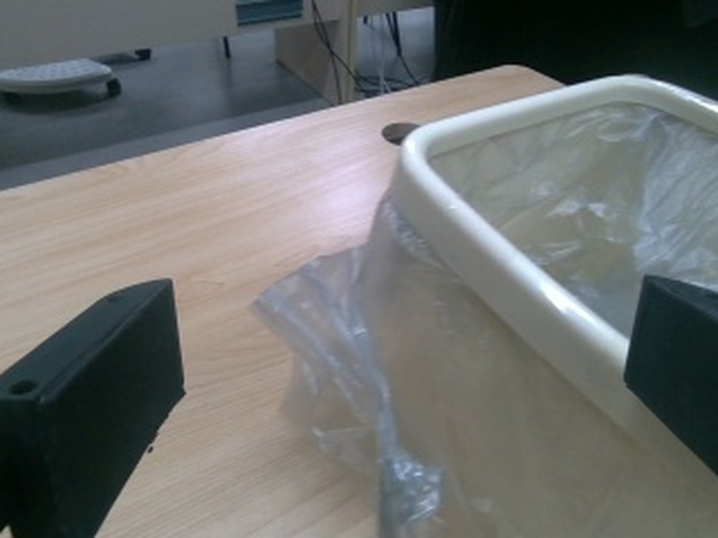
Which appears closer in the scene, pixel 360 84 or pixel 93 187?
pixel 93 187

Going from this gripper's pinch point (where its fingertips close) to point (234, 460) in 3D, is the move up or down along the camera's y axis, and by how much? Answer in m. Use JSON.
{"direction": "down", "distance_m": 0.087}

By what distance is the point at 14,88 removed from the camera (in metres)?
1.61

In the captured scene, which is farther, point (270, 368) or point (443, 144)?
point (270, 368)

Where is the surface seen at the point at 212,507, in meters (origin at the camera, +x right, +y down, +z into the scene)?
(-0.068, 0.110, 0.222)

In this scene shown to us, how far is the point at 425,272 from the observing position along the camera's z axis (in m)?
0.16

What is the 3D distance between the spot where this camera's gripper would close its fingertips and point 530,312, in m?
0.04

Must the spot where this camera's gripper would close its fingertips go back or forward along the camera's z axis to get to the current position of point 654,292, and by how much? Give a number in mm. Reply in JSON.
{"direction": "back", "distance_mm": 26}

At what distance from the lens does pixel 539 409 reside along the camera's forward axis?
0.467 feet

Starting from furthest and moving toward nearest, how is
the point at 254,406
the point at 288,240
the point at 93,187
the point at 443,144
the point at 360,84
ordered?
the point at 360,84, the point at 93,187, the point at 288,240, the point at 254,406, the point at 443,144

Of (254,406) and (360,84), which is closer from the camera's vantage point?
(254,406)

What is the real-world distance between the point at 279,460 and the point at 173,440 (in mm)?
55

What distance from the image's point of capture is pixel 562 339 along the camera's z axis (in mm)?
125

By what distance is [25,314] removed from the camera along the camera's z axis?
29.5 cm

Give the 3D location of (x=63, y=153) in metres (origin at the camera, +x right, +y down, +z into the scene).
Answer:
(-0.906, -0.355, 1.475)

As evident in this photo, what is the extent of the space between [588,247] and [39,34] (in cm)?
140.5

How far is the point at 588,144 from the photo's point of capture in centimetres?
22.5

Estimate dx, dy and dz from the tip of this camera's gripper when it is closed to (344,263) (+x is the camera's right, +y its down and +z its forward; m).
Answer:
(-0.014, -0.010, 0.072)

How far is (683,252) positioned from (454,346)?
129mm

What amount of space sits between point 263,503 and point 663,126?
0.25 meters

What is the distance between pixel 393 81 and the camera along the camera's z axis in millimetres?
1873

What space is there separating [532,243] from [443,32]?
1.40 metres

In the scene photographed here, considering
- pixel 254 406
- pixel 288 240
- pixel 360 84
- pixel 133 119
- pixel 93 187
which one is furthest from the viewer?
pixel 360 84

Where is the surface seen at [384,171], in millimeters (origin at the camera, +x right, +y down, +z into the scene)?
(23, -87, 434)

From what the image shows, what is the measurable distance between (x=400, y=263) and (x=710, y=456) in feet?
0.33

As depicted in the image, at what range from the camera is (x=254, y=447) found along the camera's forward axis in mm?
244

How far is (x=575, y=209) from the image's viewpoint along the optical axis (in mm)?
235
